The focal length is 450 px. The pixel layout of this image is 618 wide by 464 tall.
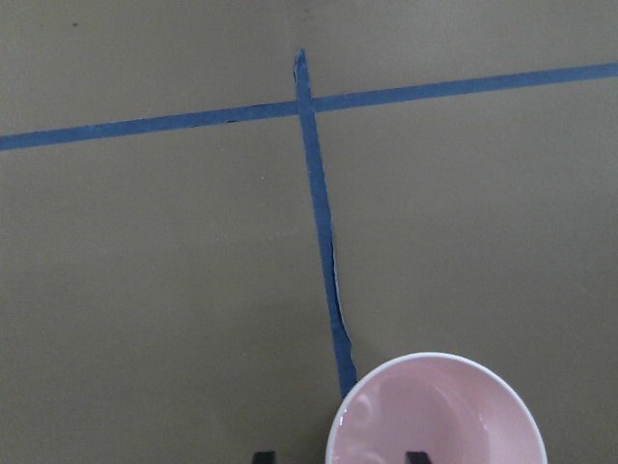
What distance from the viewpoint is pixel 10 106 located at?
284 millimetres

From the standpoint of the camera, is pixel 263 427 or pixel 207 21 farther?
pixel 207 21

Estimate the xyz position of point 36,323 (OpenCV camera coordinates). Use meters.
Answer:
(-0.154, 0.050, 0.252)

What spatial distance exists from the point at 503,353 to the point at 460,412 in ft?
0.138

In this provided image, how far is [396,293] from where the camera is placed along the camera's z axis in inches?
10.11

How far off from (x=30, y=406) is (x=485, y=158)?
0.297m

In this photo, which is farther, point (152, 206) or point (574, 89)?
point (574, 89)

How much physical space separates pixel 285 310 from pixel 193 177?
9.8 cm

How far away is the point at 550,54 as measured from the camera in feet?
0.970

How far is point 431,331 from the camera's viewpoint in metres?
0.252

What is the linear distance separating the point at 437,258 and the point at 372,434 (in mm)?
103

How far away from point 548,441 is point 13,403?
0.289m

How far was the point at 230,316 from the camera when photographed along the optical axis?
0.254 meters

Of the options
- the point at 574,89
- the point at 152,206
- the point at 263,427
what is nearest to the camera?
the point at 263,427

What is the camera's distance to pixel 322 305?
0.256 metres

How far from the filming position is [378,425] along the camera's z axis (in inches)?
9.23

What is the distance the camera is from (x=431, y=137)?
0.280 metres

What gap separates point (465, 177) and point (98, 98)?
0.772 ft

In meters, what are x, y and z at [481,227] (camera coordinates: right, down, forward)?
(0.102, -0.004, 0.267)

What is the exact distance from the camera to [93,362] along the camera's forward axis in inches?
9.73

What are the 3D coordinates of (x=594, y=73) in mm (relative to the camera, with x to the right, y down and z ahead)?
(186, -105, 292)

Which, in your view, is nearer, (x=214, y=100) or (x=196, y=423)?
(x=196, y=423)

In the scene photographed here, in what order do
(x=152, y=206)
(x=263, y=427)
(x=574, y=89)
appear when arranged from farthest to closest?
(x=574, y=89)
(x=152, y=206)
(x=263, y=427)
